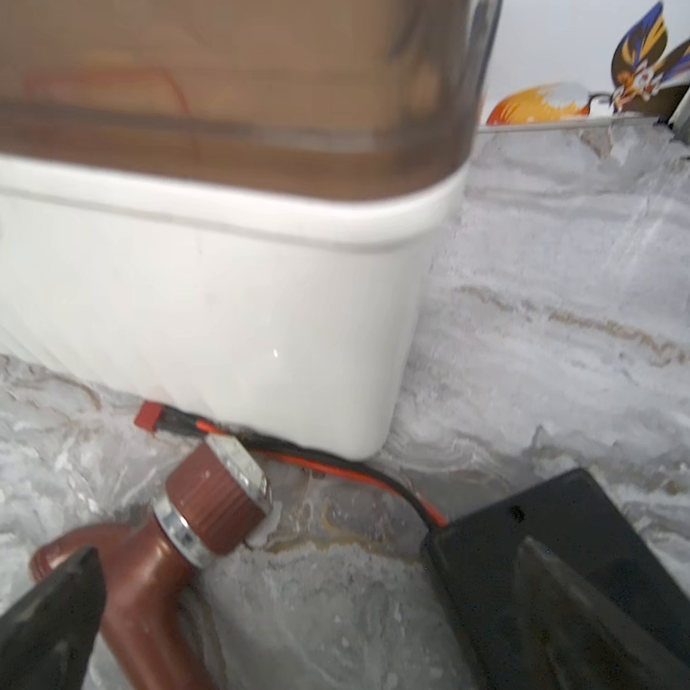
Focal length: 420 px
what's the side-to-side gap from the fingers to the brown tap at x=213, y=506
left by 3.6 centimeters
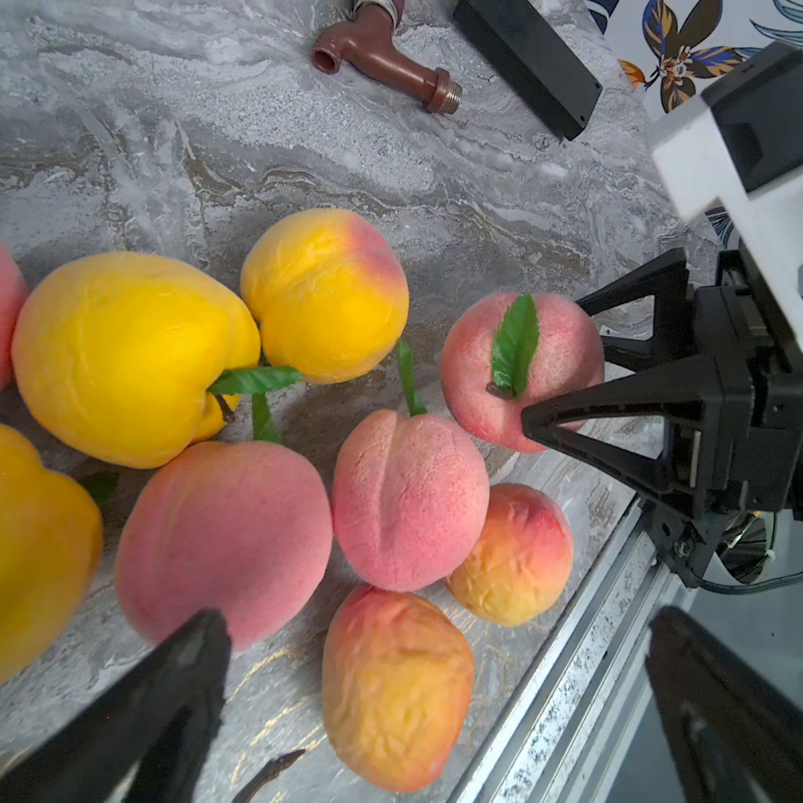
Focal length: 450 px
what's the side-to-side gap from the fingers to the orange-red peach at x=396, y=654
left by 1.9 centimeters
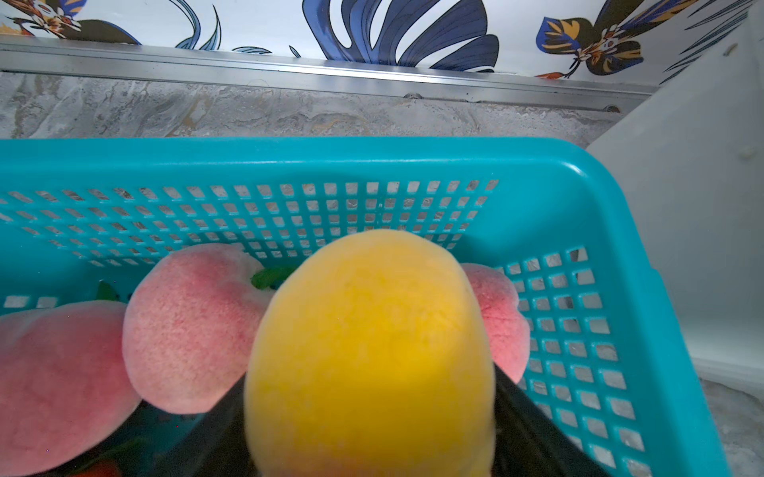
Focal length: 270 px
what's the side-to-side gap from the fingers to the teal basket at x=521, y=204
right by 8.1 centimeters
